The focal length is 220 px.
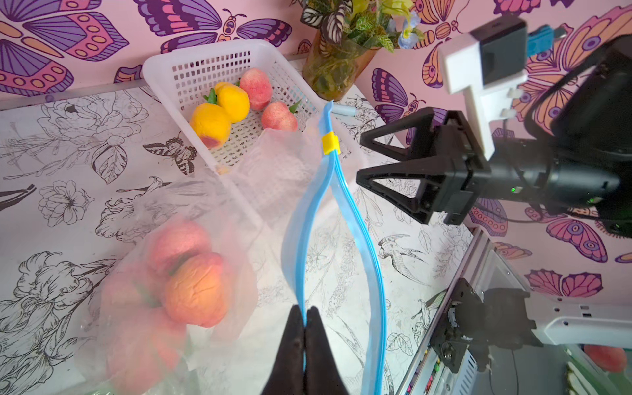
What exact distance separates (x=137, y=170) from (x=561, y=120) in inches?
20.59

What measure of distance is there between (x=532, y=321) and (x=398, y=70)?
2.026 feet

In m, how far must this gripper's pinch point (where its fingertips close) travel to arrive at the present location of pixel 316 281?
0.333

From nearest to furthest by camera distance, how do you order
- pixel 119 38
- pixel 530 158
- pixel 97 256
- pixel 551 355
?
pixel 530 158 → pixel 97 256 → pixel 119 38 → pixel 551 355

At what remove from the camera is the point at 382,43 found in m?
0.455

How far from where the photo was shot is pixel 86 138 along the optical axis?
355 mm

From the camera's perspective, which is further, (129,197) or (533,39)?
(129,197)

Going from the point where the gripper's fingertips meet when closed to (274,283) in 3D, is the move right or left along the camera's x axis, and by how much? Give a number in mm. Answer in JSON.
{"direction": "left", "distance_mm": 55}

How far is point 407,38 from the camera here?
501mm

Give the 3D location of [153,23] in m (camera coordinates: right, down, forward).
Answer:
(-0.272, -0.286, 0.396)

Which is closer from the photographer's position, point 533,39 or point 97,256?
point 533,39

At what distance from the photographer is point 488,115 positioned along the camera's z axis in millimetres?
183

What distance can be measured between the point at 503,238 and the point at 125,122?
3.142ft

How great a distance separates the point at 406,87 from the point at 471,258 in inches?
19.34

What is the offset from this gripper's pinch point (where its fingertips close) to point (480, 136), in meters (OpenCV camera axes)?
(0.153, -0.097, 0.098)

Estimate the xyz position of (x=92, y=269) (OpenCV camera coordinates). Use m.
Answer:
(-0.285, 0.095, 0.296)

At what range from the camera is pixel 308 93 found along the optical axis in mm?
462

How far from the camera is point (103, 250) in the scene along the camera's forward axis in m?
0.308

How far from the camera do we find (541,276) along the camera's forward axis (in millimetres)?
617

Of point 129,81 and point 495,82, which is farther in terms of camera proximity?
point 129,81

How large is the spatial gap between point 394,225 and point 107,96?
2.087 feet

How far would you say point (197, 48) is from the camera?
381 mm

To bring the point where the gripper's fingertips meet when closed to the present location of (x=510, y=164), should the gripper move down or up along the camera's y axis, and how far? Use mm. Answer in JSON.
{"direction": "up", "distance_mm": 75}

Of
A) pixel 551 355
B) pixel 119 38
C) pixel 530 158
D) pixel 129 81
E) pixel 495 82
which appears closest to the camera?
pixel 495 82

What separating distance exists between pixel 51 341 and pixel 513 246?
0.968 metres

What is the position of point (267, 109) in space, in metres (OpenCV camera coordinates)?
(-0.079, -0.161, 0.455)

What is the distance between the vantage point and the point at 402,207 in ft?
0.755
